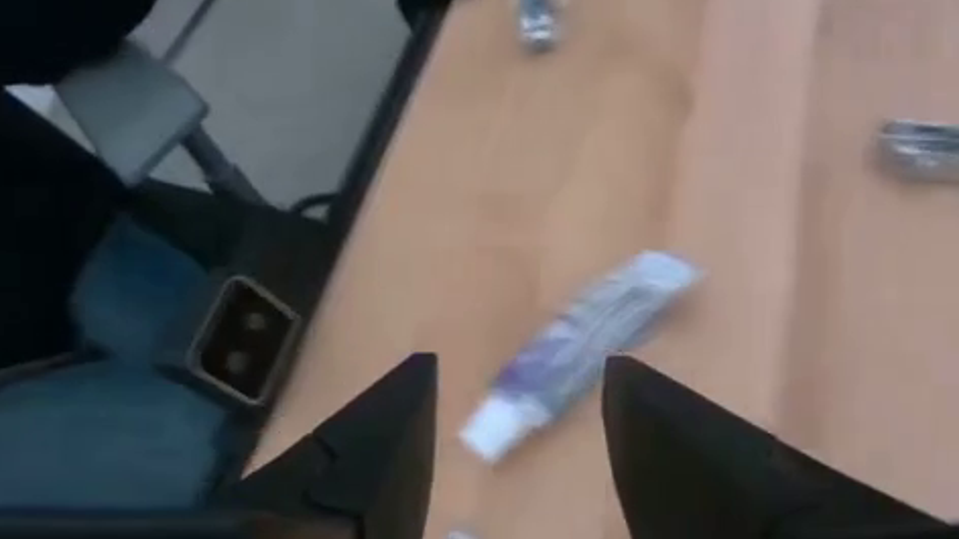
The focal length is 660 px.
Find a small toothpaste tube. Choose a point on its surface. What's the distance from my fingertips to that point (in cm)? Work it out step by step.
Where the fingertips would meet: at (535, 378), depth ~ 10.9 cm
Small toothpaste tube: at (549, 375), depth ~ 23.2 cm
Forward = object depth - fingertip depth = 23.2 - 10.9 = 12.3 cm
Right of the fingertips ~ 1.7 cm
Down from the fingertips ~ 2.0 cm
Straight-line distance = sqrt(forward**2 + right**2 + down**2) = sqrt(12.3**2 + 1.7**2 + 2.0**2) = 12.6 cm
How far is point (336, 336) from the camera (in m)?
0.298
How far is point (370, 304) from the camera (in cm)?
30.0
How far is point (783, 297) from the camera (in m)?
0.234
